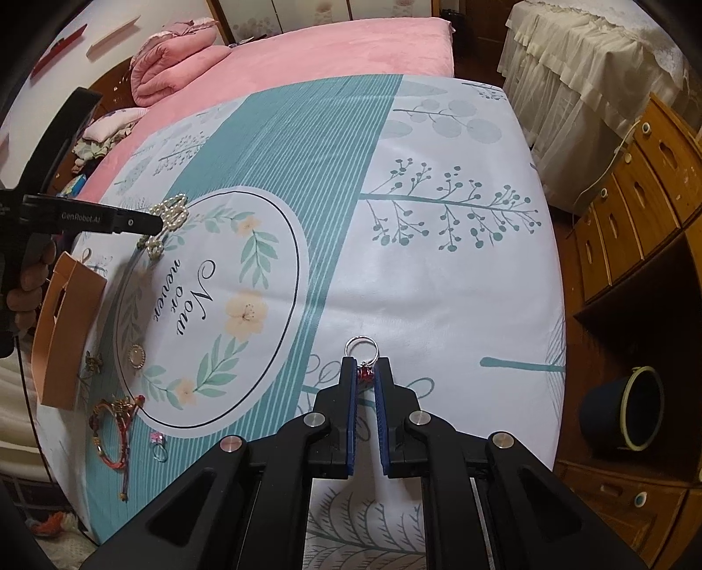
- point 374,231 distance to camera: 0.165 meters.
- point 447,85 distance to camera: 0.235 meters.
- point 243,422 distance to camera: 0.131 meters.
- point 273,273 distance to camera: 0.163 meters.
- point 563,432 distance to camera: 0.595 meters.
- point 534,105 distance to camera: 0.780 meters.
